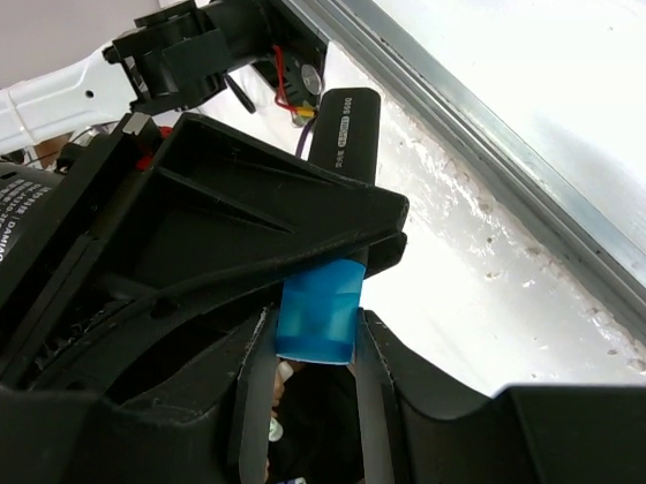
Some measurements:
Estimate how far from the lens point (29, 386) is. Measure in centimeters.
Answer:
11.1 cm
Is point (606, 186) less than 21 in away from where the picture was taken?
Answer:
yes
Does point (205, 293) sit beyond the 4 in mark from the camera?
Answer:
yes
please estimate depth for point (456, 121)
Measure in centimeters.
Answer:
32.8 cm
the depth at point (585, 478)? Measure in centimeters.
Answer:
2.9 cm
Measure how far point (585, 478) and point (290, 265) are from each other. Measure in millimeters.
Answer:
108 mm
